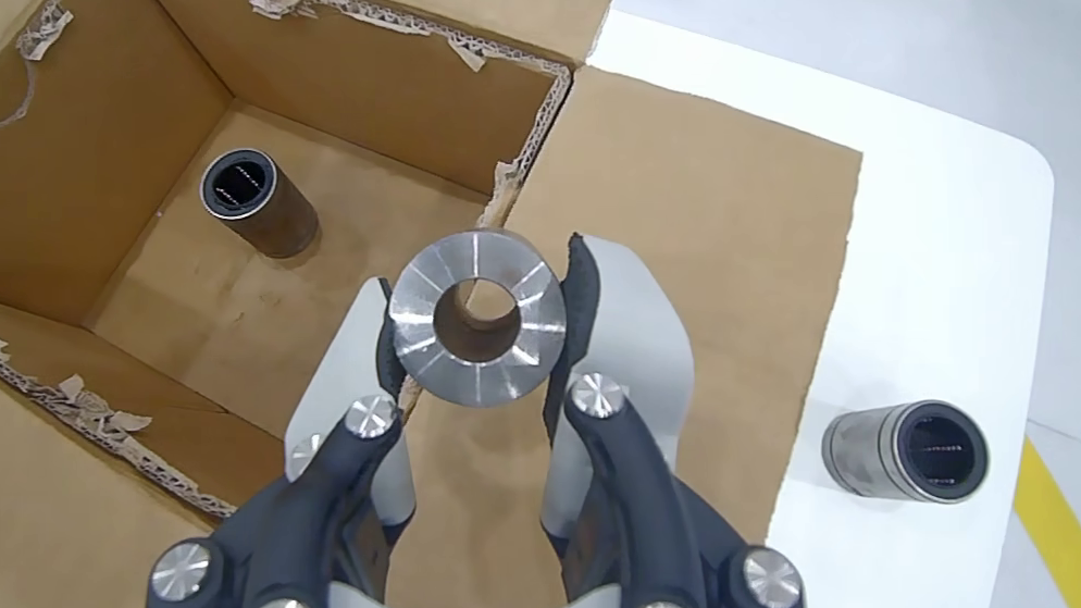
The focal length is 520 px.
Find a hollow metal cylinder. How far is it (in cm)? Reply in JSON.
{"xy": [246, 190], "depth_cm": 34.9}
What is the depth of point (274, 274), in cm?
37.6
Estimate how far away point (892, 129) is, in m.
0.38
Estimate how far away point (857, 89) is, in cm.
39.2
